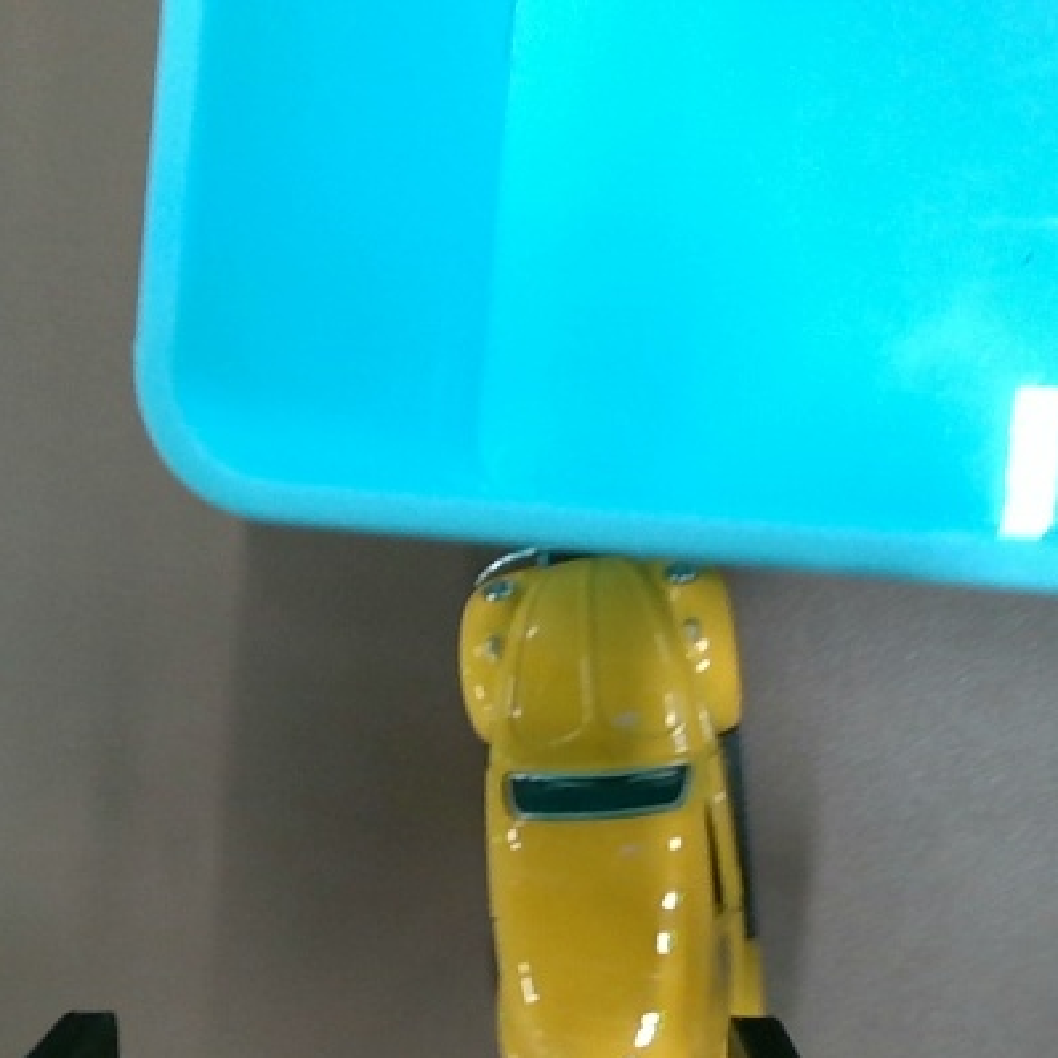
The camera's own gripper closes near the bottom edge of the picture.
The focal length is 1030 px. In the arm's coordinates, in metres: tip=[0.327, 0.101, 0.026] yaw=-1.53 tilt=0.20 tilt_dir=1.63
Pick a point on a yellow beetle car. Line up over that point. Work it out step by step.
Yellow beetle car: at (599, 663)
Going straight down, the gripper lands at: (476, 952)
Offset right in the picture ~ 0.027 m
Offset up in the picture ~ 0.059 m
Picture right, in the arm's axes = (cos(yaw), sin(yaw)) = (cos(-1.53), sin(-1.53)) = (0.041, -0.999)
Picture up, in the arm's axes = (-sin(yaw), cos(yaw)) = (0.999, 0.041)
Move = offset right * picture right + offset up * picture up = 0.027 * (0.041, -0.999) + 0.059 * (0.999, 0.041) = (0.060, -0.025) m
Target = tip + move = (0.327, 0.101) + (0.060, -0.025) = (0.387, 0.076) m
Distance to move = sqrt(0.060**2 + (-0.025)**2) = 0.065 m
Lined up before the move (within 0.02 m)? 0.065 >= 0.02, so no
